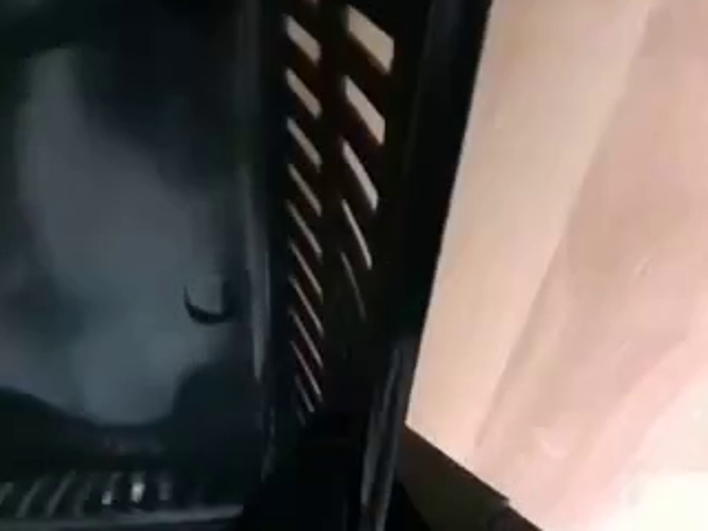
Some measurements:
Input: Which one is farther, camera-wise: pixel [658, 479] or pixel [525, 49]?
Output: Pixel [658, 479].
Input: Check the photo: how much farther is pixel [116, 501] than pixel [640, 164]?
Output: 3.8 cm.
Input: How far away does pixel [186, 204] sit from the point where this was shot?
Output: 11.9 cm.
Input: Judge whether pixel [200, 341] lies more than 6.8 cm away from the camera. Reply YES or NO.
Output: YES.
